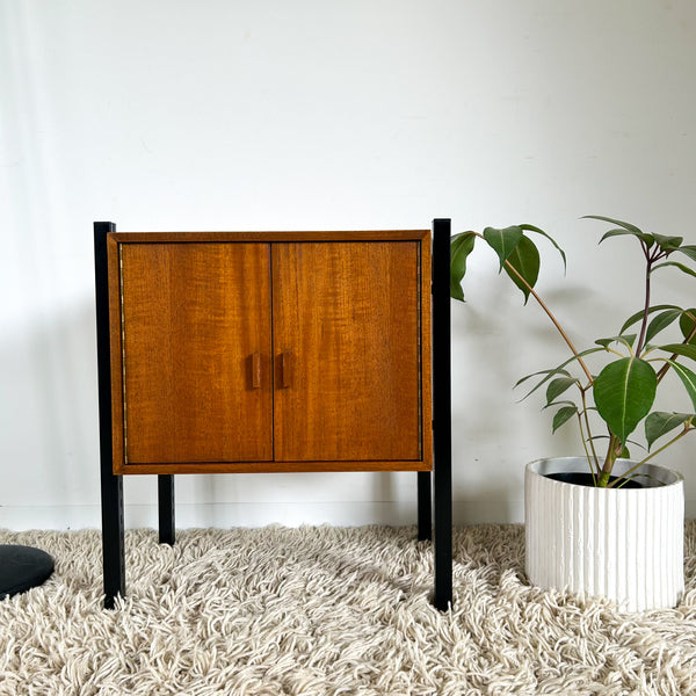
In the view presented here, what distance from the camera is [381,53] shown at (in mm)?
1533

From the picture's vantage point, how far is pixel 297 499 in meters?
1.62

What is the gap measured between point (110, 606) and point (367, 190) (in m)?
1.11

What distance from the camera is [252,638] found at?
985 millimetres

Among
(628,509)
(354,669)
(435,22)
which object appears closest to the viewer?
(354,669)

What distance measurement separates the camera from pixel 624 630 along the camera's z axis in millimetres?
1013

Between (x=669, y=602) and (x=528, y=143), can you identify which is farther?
(x=528, y=143)

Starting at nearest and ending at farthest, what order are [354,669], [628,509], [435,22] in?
[354,669], [628,509], [435,22]

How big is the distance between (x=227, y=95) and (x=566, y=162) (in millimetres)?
890

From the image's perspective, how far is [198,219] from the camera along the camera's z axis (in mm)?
1558

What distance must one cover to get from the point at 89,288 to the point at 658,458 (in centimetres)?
159

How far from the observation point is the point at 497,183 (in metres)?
1.57

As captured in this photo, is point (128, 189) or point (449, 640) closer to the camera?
point (449, 640)

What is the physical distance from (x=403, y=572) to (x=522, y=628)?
0.31m

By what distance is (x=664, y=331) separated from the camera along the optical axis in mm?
1598

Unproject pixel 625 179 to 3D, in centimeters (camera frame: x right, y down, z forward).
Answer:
(72, -44, 156)

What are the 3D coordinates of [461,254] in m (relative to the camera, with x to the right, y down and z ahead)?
(0.24, -0.19, 1.25)

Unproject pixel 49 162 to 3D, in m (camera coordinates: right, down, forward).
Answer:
(-0.77, -0.47, 1.54)

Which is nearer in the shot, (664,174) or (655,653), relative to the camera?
(655,653)

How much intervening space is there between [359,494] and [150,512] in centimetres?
56

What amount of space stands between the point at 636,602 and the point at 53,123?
1705mm

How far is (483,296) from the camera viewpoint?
5.21ft

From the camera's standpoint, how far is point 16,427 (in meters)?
1.60
